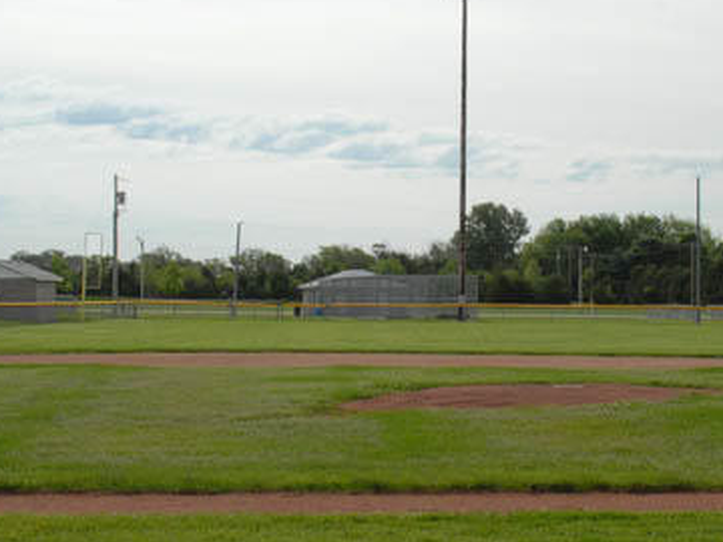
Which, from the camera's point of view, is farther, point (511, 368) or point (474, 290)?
point (474, 290)

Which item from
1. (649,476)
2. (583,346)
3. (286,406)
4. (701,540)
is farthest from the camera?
(583,346)

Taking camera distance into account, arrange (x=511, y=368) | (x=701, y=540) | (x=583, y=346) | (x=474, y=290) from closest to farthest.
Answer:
(x=701, y=540) → (x=511, y=368) → (x=583, y=346) → (x=474, y=290)

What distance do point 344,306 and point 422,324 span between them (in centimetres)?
886

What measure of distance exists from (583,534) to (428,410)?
19.6ft

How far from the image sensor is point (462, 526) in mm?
6785

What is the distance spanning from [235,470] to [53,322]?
37840 mm

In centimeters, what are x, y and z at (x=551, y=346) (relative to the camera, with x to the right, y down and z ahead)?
(537, 214, 2601)

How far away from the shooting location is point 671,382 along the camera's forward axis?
15489mm

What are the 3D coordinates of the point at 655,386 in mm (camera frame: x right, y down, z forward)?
(4851, 1907, 15027)

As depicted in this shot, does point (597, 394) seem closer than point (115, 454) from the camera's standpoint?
No

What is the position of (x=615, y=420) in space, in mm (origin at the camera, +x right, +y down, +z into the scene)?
(3175, 1872, 11414)

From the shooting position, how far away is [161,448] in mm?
9938

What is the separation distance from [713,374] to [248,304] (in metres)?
40.1

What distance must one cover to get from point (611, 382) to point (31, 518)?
35.3ft

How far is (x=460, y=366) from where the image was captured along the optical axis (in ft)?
61.6

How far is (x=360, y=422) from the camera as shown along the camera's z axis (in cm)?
1147

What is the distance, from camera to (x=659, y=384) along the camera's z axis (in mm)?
15244

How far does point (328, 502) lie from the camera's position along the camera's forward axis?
25.6 ft

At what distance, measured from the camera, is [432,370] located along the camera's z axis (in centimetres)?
1771

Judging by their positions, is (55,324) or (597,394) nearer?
(597,394)

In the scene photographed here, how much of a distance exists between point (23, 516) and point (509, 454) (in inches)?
183

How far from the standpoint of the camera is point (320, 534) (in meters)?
6.59
